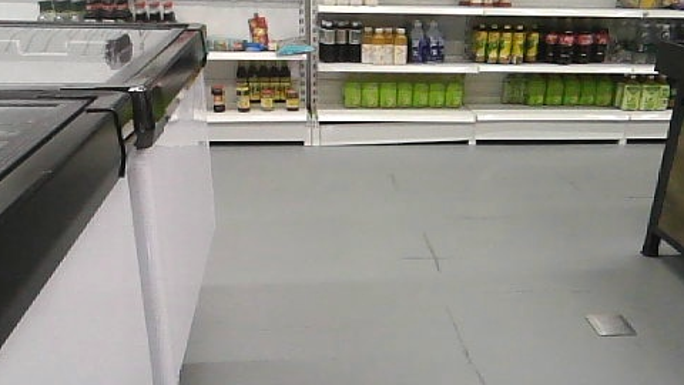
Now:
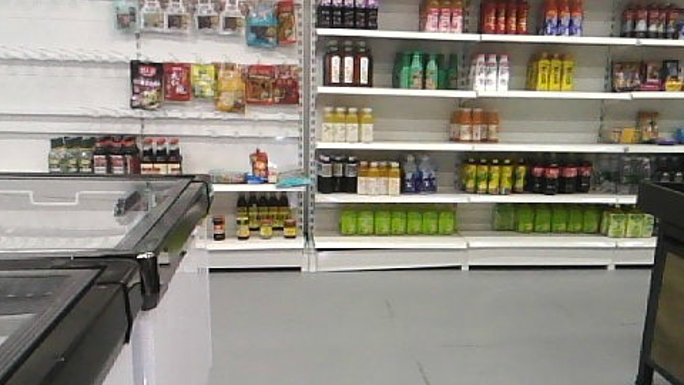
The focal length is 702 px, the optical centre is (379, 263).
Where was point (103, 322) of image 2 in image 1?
[94, 145]
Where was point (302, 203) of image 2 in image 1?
[304, 73]
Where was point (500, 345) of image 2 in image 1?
[507, 217]
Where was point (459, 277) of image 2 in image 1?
[466, 152]
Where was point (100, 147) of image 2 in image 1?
[91, 10]
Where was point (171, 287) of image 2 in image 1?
[168, 132]
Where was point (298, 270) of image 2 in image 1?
[301, 144]
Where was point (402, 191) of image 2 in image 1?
[408, 61]
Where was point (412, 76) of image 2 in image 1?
out of view
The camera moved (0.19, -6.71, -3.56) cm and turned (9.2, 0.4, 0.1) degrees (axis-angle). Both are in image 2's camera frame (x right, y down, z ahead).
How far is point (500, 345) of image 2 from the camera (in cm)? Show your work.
Match in image 1: (507, 217)
Lens distortion: small
With the camera's turn undone = (507, 217) rotated by (-9.2, -0.4, -0.1) degrees = (502, 330)
Parallax in y = 330 - 345 = -15 px
Pixels from centre = 330 - 263 = 67 px
Depth = (focal length × move down - pixels from centre × move ahead) / parallax = (702 × (-6.71) - 67 × (-3.56)) / (-15) = (-4710.42 - (-238.52)) / (-15) = -4471.9 / (-15) = 298.1 cm
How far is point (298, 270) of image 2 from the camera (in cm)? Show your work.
Match in image 1: (301, 144)
Lens distortion: small
With the camera's turn undone = (301, 144) rotated by (-9.2, -0.4, -0.1) degrees = (297, 258)
Parallax in y = 258 - 270 = -12 px
Pixels from centre = 258 - 263 = -5 px
Depth = (focal length × move down - pixels from centre × move ahead) / parallax = (702 × (-6.71) - (-5) × (-3.56)) / (-12) = (-4710.42 - 17.8) / (-12) = -4728.22 / (-12) = 394.0 cm
